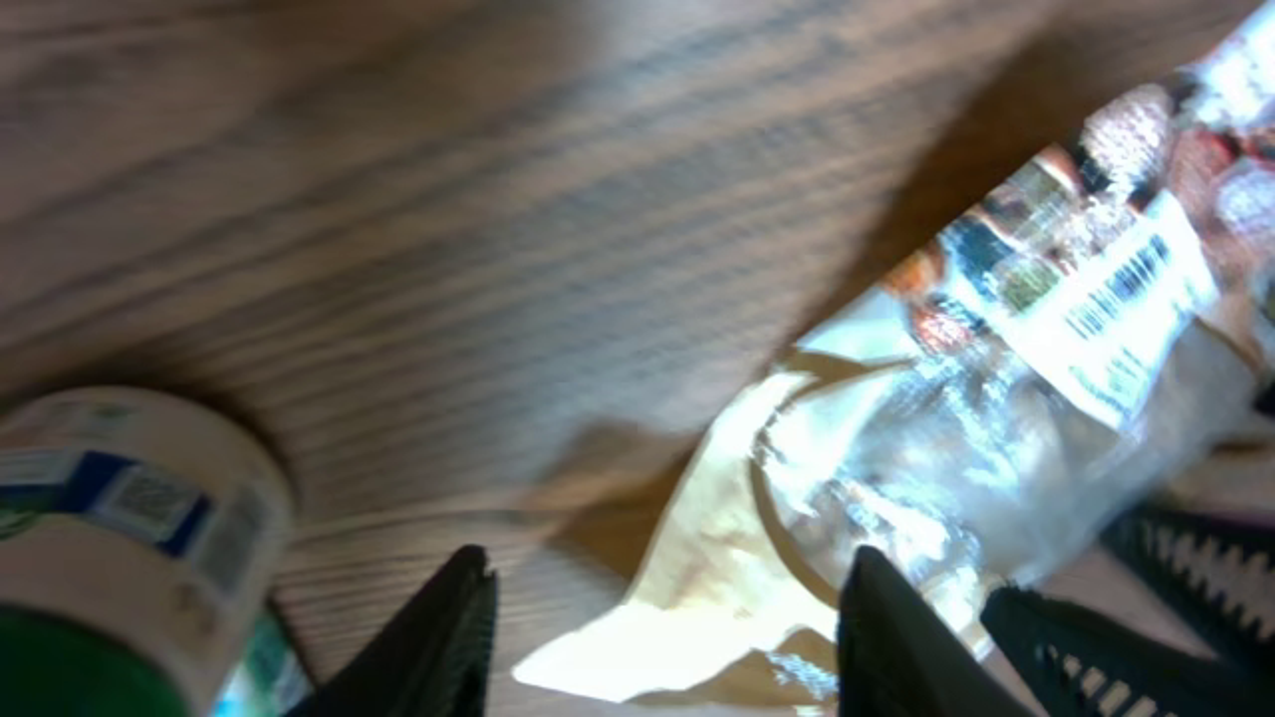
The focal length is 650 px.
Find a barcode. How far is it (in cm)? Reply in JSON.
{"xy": [236, 528], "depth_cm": 14.3}
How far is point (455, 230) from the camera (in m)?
0.142
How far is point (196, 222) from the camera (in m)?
0.135
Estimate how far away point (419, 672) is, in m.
0.062
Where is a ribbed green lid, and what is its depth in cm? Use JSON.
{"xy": [72, 676], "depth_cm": 10.2}
